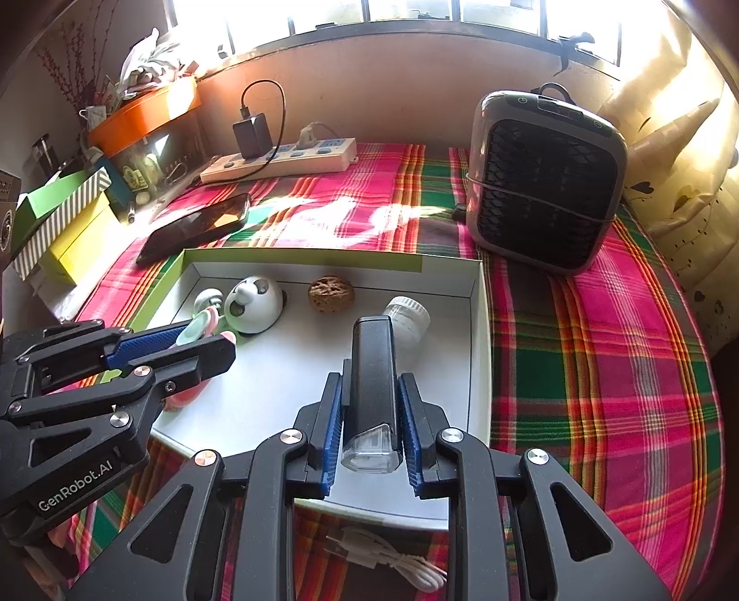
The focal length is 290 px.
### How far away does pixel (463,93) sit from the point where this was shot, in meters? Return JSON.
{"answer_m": 0.327}

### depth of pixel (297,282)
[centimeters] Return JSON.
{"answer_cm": 21.0}

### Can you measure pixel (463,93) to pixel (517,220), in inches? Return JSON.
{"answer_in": 12.3}

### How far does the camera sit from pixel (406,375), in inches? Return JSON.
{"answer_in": 4.4}

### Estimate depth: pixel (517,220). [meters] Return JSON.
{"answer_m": 0.176}

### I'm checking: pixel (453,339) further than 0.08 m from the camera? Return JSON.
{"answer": true}

